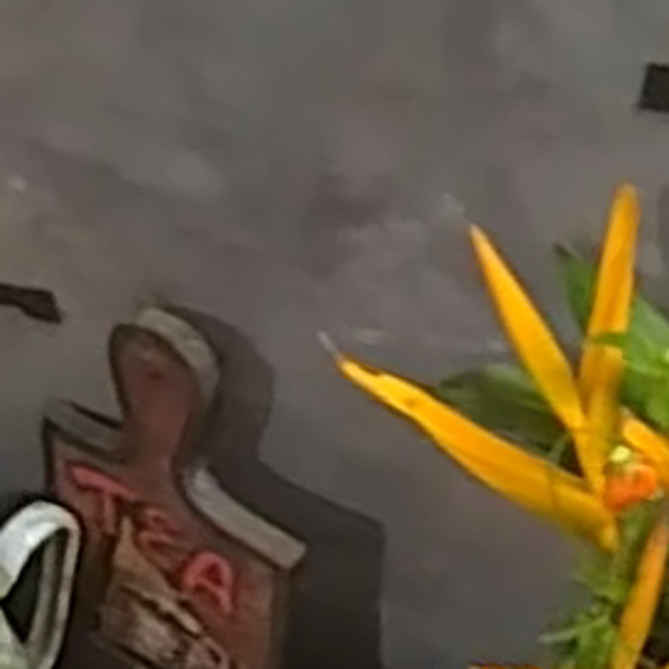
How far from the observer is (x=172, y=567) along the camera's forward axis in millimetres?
716

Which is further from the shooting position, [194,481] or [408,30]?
[194,481]

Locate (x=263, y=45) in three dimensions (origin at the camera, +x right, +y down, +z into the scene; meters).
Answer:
(-0.023, -0.096, 0.534)

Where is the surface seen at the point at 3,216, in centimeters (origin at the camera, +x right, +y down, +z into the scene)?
(-12.9, -4.6, 63.3)

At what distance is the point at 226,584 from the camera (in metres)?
0.697

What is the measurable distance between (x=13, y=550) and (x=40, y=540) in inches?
0.50

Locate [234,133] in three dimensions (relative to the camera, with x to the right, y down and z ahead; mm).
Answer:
(-35, -71, 569)

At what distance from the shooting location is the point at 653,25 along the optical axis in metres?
0.498

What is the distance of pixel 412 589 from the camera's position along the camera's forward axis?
0.777 m

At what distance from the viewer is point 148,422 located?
2.164 ft

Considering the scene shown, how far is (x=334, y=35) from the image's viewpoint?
52.5 cm

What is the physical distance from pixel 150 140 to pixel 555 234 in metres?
0.148

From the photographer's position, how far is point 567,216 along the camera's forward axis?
56.3 centimetres

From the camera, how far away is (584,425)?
20.55 inches

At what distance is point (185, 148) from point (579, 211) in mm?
143

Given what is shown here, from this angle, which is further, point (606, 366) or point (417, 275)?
point (417, 275)

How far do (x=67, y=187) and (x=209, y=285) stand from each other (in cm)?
6.9

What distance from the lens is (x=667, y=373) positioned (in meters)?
0.522

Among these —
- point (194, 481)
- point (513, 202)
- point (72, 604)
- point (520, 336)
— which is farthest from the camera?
point (72, 604)

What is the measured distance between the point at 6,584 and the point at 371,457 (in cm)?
17.0

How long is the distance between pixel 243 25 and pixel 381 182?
0.082 metres

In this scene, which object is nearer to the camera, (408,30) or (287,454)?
(408,30)

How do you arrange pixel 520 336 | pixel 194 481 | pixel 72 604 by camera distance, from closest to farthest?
pixel 520 336 → pixel 194 481 → pixel 72 604
